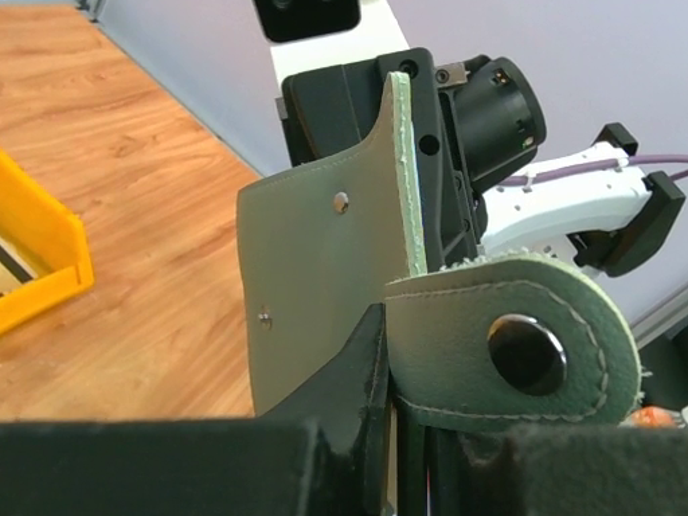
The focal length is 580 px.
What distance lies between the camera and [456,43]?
0.802 metres

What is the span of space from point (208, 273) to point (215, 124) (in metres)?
0.376

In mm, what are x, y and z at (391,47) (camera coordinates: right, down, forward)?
(21, -90, 245)

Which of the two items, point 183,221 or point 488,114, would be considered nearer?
point 488,114

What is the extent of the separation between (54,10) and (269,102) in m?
0.337

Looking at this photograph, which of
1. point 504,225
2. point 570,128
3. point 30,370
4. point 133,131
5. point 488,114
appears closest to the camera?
point 488,114

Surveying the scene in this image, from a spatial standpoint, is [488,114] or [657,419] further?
[657,419]

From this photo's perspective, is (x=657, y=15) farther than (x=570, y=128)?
No

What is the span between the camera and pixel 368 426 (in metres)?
0.076

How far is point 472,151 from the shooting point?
0.304m

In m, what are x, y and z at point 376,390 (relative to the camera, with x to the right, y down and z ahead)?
(0.005, 0.021, 0.093)

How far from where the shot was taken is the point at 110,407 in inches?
22.17

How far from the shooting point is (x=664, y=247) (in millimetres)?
792

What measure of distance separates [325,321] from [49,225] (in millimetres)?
485

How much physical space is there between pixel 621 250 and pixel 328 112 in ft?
1.206

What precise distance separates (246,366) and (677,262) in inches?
24.31

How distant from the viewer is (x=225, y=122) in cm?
101.2

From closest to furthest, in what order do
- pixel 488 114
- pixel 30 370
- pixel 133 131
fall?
pixel 488 114 → pixel 30 370 → pixel 133 131

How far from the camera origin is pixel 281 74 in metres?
0.247

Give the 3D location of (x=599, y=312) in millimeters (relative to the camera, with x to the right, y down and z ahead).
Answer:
(32, 7, 69)

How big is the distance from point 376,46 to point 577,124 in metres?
0.624

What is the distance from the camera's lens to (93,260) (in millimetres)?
658

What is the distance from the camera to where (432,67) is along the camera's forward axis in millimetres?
219
